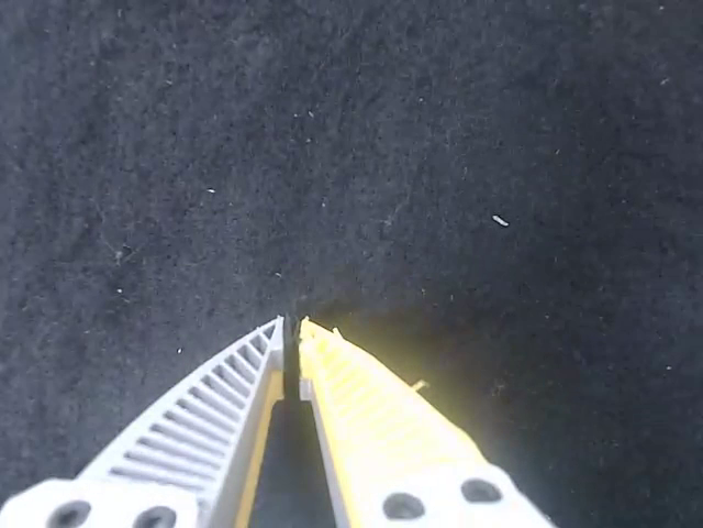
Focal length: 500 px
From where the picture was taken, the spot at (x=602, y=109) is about 14 cm away.
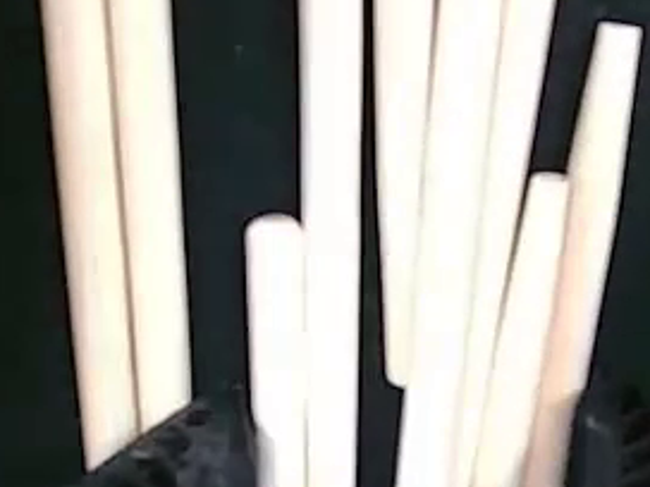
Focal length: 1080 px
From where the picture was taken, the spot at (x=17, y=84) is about 11 cm away.
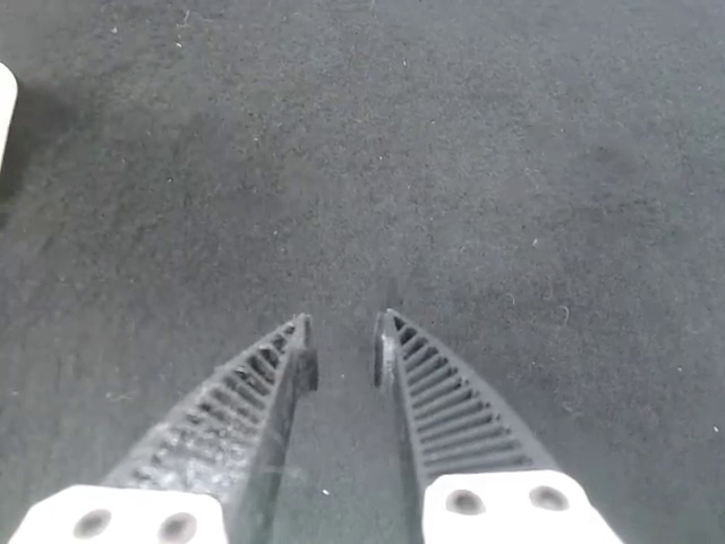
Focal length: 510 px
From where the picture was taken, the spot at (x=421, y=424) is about 10 cm away.
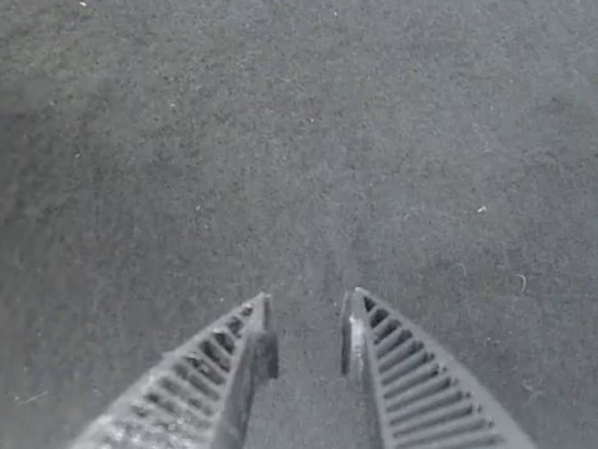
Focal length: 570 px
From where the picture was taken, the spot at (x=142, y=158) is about 19 cm away.
